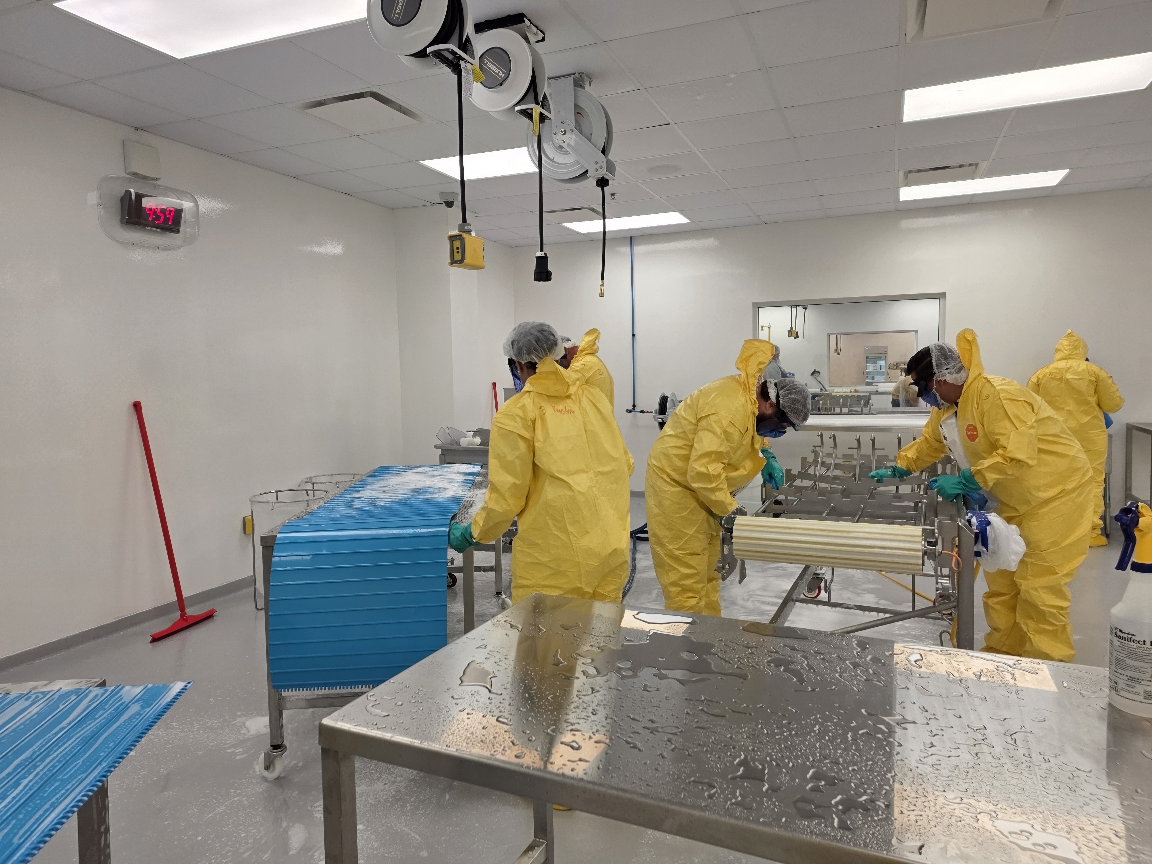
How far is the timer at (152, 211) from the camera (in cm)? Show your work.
Opposite edges: (120, 205), (182, 216)
Actual size ≈ 36.2 cm
Size in the image = √((182 - 120)² + (216 - 205)²) = 63 px
Focal length ≈ 770 px
Depth = focal length × actual size / size in the image = 770 × 36.2 / 63 = 442.4 cm
